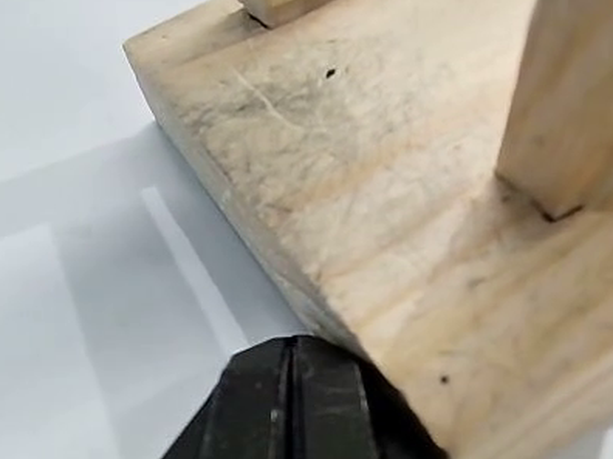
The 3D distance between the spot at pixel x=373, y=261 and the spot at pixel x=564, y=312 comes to 2.9 cm.
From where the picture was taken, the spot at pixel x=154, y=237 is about 14.1 cm away.
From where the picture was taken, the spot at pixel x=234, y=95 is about 11.8 cm away.
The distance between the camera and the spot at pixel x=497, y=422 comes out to 6.1 cm.
